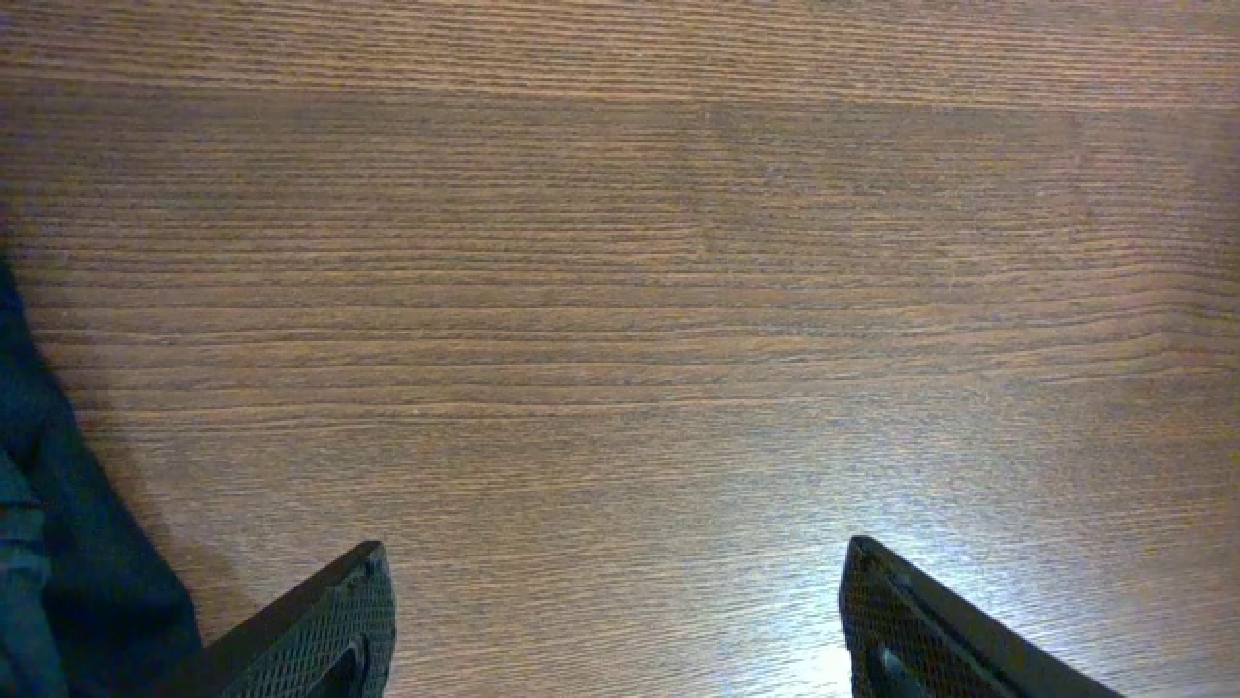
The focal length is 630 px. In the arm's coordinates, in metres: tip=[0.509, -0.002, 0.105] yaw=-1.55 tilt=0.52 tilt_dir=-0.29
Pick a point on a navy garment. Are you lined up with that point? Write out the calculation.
Navy garment: at (57, 563)
Where the gripper would land: (560, 463)
Gap right in the picture ≈ -0.139 m
Gap up in the picture ≈ -0.023 m
Picture right, in the arm's axes = (cos(yaw), sin(yaw)) = (cos(-1.55), sin(-1.55)) = (0.021, -1.000)
Picture up, in the arm's axes = (-sin(yaw), cos(yaw)) = (1.000, 0.021)
Move = gap right * picture right + gap up * picture up = -0.139 * (0.021, -1.000) + (-0.023) * (1.000, 0.021) = (-0.026, 0.139) m
Target = tip + move = (0.509, -0.002) + (-0.026, 0.139) = (0.483, 0.137) m
Length of the move = sqrt((-0.026)^2 + 0.139^2) = 0.141 m
Lined up (within 0.02 m)? 0.141 >= 0.02, so no
